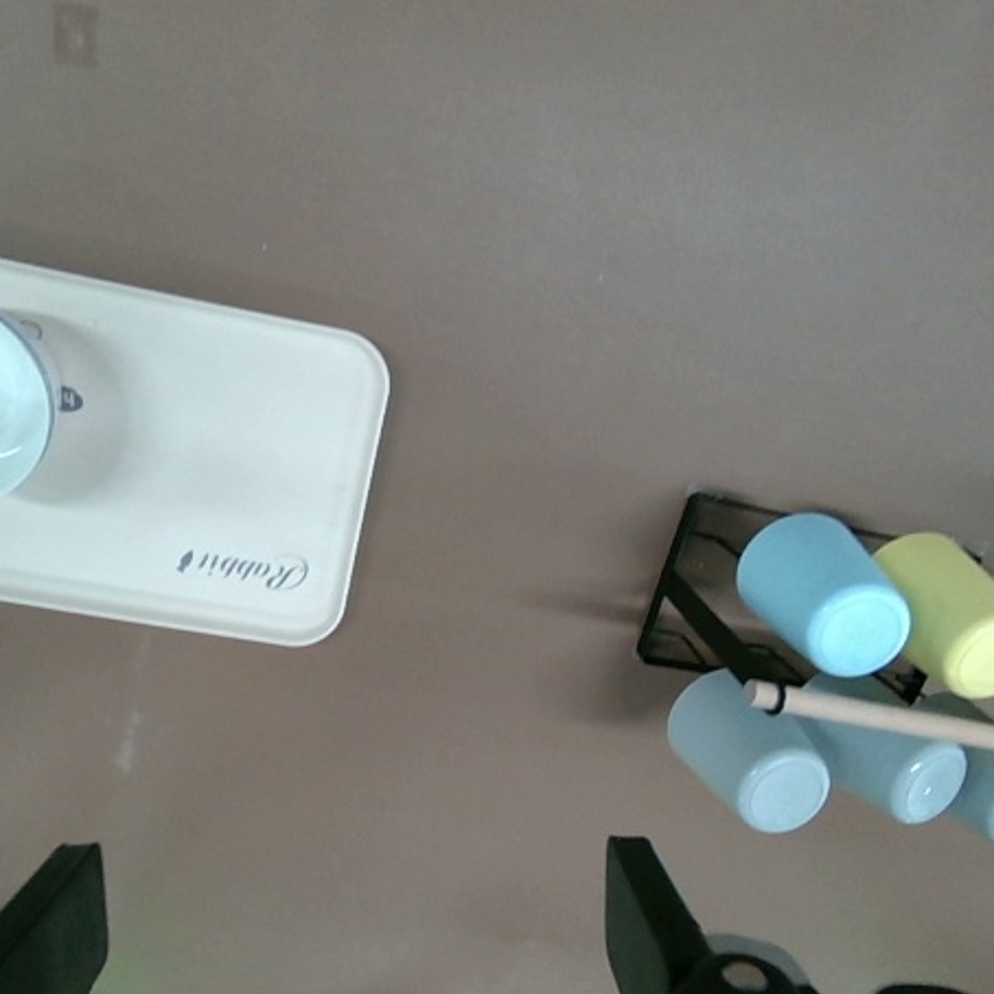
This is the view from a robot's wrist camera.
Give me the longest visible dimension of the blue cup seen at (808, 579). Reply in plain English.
The actual length of the blue cup seen at (808, 579) is close to 4.0 in.
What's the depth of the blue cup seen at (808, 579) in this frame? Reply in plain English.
The distance between the lens and the blue cup seen at (808, 579) is 18.4 in.
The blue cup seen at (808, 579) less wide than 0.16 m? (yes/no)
yes
